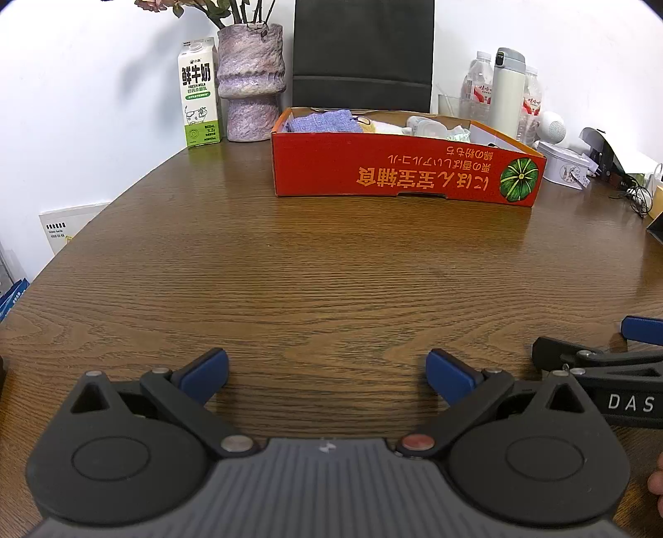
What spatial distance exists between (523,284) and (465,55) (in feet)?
1.911

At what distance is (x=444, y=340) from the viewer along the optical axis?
16.9 centimetres

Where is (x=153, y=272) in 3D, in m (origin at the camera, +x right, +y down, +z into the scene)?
(-0.141, -0.004, 0.220)

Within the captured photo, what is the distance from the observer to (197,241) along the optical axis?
25.4 cm

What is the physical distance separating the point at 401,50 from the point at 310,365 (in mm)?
537

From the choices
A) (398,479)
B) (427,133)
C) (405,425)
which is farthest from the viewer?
(427,133)

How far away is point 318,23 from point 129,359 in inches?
22.16

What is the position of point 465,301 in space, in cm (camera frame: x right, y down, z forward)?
(9.1, 1.6, 19.5)

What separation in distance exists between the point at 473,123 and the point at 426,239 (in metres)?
0.354

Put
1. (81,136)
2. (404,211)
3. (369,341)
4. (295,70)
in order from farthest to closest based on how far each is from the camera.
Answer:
(81,136) > (295,70) > (404,211) > (369,341)

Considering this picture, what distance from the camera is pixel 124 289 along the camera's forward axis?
0.202 metres

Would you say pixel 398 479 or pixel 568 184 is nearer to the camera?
pixel 398 479

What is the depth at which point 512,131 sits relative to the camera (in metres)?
0.471

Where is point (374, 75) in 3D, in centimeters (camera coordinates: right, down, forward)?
(7.8, -35.7, 46.4)

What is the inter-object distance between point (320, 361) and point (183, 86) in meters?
0.588

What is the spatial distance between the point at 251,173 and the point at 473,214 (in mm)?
281

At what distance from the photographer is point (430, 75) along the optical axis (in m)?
0.446

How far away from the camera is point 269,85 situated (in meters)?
0.474

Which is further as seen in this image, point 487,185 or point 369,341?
point 487,185

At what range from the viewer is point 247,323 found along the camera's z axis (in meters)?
0.180

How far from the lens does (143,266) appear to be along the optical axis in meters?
0.226

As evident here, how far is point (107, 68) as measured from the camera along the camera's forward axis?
49.2 cm

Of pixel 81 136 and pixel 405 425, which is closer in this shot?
pixel 405 425
